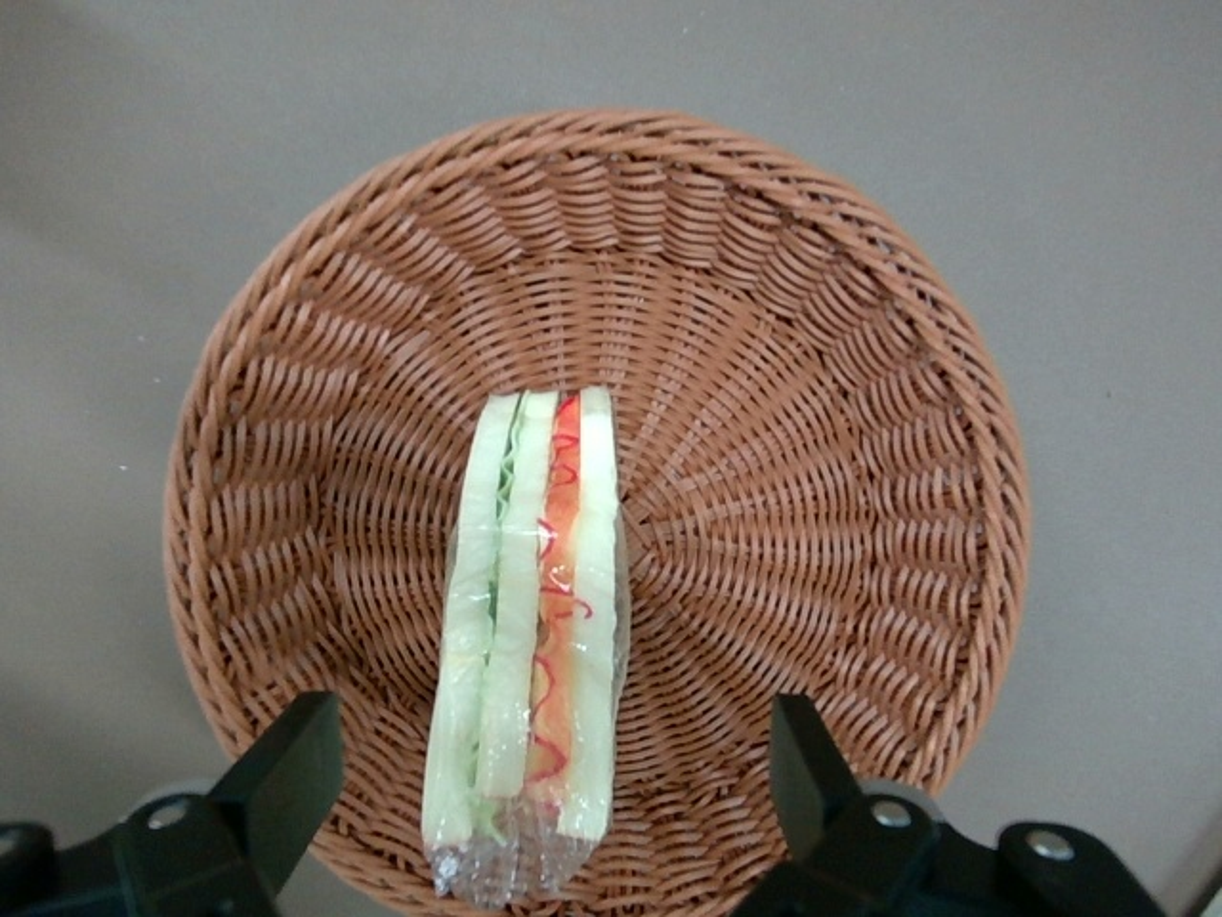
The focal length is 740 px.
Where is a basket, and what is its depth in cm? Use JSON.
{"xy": [802, 383], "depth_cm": 28.5}
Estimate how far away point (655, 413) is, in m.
0.283
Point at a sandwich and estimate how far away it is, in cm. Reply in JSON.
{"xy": [531, 640], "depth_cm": 20.8}
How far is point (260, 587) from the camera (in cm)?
27.2
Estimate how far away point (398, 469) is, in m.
0.287
